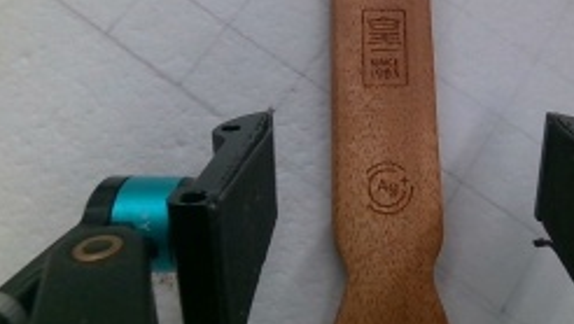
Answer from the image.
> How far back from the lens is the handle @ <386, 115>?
11.7 centimeters.
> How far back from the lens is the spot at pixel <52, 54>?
13.6 centimeters.
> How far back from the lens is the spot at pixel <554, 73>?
12.3 centimeters.
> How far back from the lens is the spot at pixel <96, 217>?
8.0 centimeters.
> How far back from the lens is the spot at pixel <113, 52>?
13.4 centimeters.
